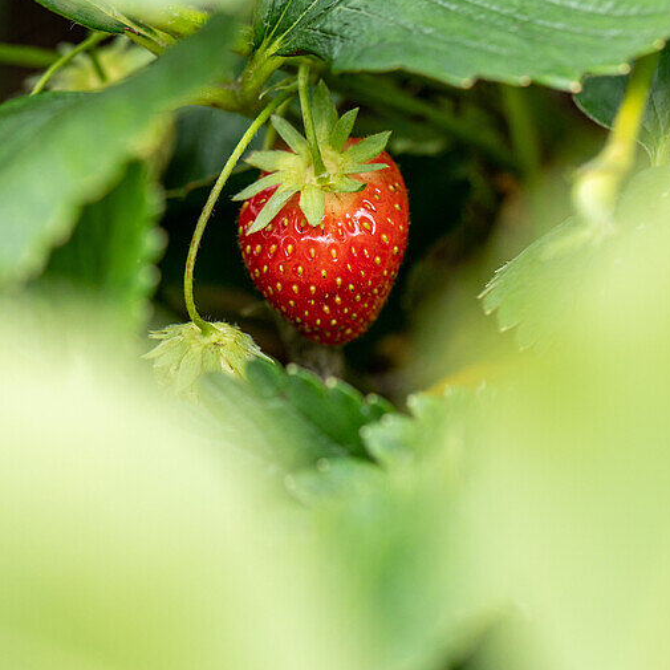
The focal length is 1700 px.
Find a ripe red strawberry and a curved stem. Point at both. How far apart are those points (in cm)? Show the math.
Ripe red strawberry: pixel (325, 227), depth: about 28.9 cm
Curved stem: pixel (211, 207), depth: about 27.1 cm
Difference in the image plane: about 1.8 cm
Depth difference = 28.9 - 27.1 = 1.8 cm
Total distance = sqrt(difference in the image plane^2 + depth difference^2) = sqrt(1.8^2 + 1.8^2) = 2.5 cm
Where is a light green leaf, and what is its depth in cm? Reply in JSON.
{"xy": [13, 178], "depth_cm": 22.0}
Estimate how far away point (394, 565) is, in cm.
19.6
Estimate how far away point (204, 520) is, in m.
0.190
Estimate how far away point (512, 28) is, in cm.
25.1
